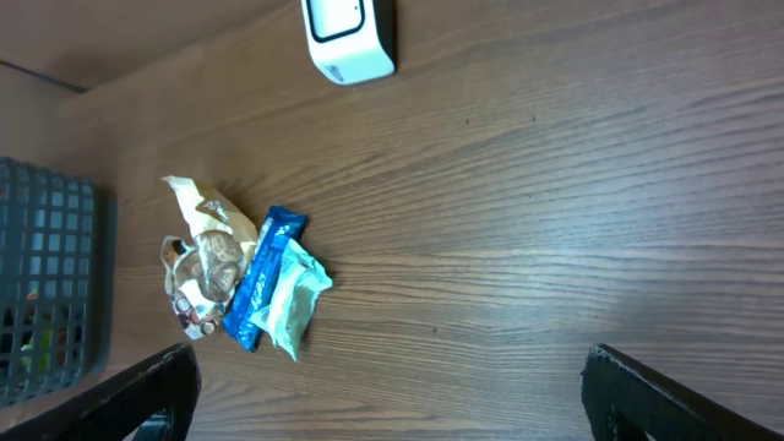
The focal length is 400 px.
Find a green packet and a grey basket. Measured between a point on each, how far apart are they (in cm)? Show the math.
Green packet: at (282, 319), depth: about 44.6 cm
Grey basket: at (58, 216), depth: about 63.1 cm
Difference across the image: about 42.7 cm
Depth difference = 63.1 - 44.6 = 18.5 cm
Distance = sqrt(difference across the image^2 + depth difference^2) = sqrt(42.7^2 + 18.5^2) = 46.5 cm
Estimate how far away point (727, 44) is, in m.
0.321
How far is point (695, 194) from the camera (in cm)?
31.9
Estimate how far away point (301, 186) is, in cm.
51.9
